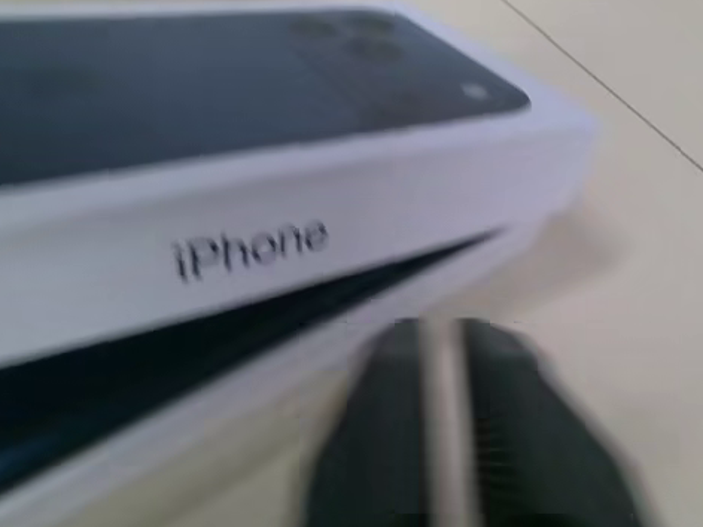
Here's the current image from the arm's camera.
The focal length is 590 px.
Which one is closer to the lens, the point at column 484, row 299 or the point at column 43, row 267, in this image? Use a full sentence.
Between the point at column 484, row 299 and the point at column 43, row 267, the one more in the foreground is the point at column 43, row 267.
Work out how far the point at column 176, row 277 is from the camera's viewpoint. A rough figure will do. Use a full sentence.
The point at column 176, row 277 is at a depth of 9 cm.
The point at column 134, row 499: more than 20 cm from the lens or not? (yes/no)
No
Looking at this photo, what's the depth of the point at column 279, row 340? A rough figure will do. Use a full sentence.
From the viewpoint of this photo, the point at column 279, row 340 is 10 cm away.
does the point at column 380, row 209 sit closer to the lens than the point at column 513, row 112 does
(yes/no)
Yes
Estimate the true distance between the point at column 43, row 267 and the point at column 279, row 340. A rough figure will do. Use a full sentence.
The distance of the point at column 43, row 267 from the point at column 279, row 340 is about 4 cm.
